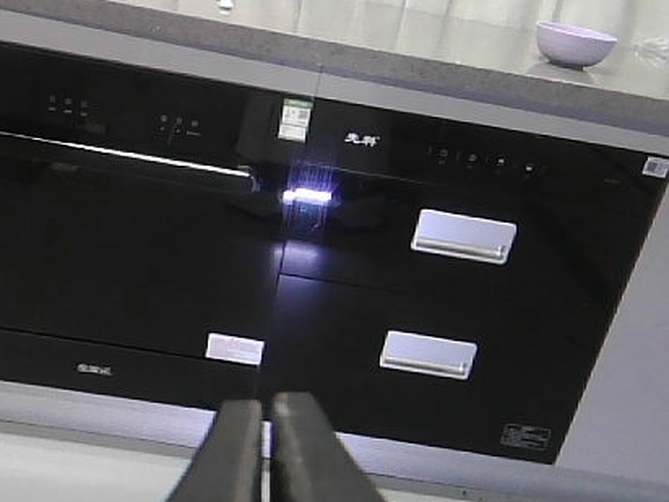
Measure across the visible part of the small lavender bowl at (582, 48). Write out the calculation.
True size ~ 11.6 cm
Edge pixels: (536, 41), (609, 53)
Size in pixels = sqrt((609 - 536)**2 + (53 - 41)**2) = 74 px
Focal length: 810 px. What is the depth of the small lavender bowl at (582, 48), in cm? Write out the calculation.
Depth = focal length * true size / size in pixels = 810 * 11.6 / 74 = 127.0 cm
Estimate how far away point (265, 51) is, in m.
1.205
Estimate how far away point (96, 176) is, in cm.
129.4
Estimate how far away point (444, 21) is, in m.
1.663
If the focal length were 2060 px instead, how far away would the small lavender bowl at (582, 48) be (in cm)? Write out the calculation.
Depth = focal length * true size / size in pixels = 2060 * 11.6 / 74 = 322.9 cm
